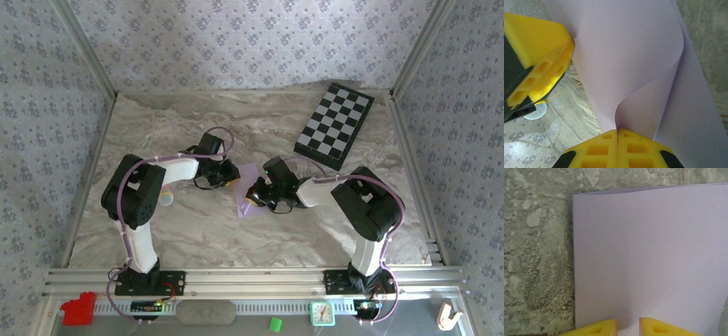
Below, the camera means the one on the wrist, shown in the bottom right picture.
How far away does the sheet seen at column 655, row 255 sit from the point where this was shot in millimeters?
92
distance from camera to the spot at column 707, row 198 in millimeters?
99
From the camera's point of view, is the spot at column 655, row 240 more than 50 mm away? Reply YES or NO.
YES
